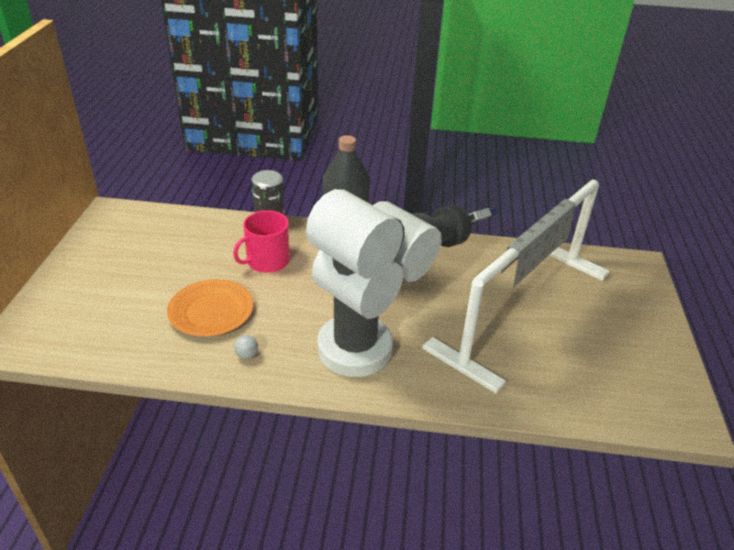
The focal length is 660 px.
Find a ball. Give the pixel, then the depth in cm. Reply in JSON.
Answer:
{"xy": [246, 346], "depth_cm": 115.6}

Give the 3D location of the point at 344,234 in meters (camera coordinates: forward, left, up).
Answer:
(0.980, 0.033, 0.061)

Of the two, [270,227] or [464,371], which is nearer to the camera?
[464,371]

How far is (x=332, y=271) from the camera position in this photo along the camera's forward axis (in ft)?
3.481

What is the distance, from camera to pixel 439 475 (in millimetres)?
1801

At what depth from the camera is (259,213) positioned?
1.379 meters

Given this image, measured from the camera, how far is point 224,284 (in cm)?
131.8

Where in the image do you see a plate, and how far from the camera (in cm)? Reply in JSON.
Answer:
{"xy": [209, 307], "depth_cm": 127.9}

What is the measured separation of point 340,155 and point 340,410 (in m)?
0.451

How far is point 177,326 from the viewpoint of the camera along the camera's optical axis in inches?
47.96

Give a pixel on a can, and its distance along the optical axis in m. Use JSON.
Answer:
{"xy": [268, 192], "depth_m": 1.420}

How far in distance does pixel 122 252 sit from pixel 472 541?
3.590ft

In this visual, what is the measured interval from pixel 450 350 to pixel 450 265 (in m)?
0.267

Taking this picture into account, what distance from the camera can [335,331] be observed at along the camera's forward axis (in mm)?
1155

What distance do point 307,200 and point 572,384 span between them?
6.071 ft

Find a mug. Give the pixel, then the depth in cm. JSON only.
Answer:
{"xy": [264, 247], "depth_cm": 133.1}

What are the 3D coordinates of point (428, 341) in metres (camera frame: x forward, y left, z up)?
(1.217, -0.114, -0.123)

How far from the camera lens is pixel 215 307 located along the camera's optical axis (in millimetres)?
1280

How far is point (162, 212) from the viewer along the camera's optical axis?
5.020 ft

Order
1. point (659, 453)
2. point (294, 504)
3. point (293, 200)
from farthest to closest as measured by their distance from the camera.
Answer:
point (293, 200) → point (294, 504) → point (659, 453)

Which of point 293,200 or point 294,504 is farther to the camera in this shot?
point 293,200
